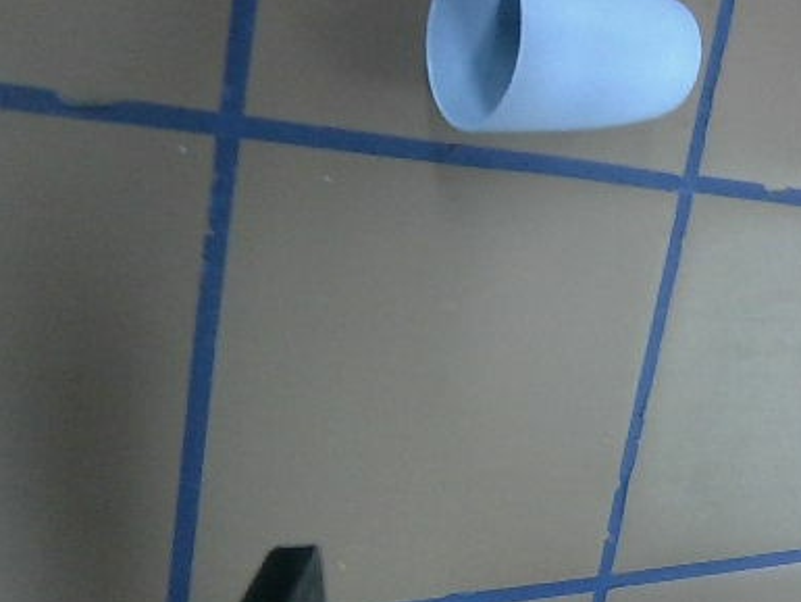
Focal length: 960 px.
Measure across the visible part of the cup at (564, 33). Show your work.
Physical size ≈ 12.3 cm
Endpoints: (427, 33), (698, 33)
Apparent size = 698 − 427 = 271 px
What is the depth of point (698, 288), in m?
0.537
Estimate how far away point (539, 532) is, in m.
0.520
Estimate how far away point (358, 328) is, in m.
0.444
